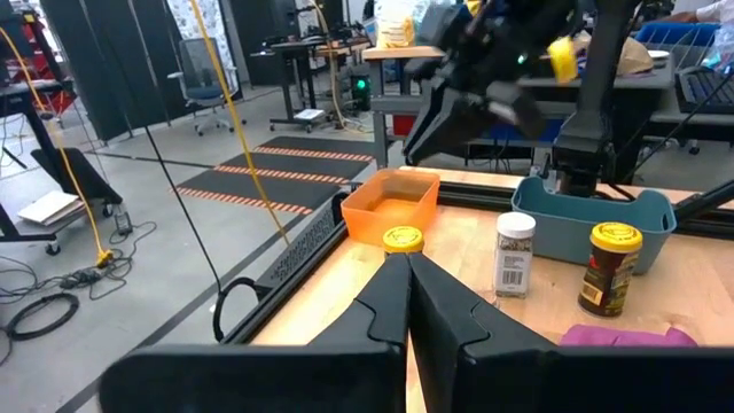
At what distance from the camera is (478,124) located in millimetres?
355

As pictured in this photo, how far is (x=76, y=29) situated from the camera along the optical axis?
4.046 meters

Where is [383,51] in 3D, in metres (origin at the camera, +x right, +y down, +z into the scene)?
(0.081, -0.956, 2.227)

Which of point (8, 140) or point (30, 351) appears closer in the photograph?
point (30, 351)

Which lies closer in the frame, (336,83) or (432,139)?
(432,139)

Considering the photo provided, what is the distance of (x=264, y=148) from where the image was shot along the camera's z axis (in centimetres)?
400.3

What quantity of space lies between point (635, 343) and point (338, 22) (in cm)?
523.6

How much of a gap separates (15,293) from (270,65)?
4611mm

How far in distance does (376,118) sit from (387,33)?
548 millimetres

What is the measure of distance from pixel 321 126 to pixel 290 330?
433.9 cm

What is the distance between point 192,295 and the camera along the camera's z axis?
1.894m

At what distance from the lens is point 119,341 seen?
1.646 meters

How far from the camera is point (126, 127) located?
4.691m

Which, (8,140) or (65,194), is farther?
(8,140)

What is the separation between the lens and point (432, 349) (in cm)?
7.6

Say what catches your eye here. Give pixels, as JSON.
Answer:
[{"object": "orange tray", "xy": [392, 207]}]

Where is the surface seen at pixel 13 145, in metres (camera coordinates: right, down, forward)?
(-3.577, -0.652, 3.687)

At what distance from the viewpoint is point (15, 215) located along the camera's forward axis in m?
2.715
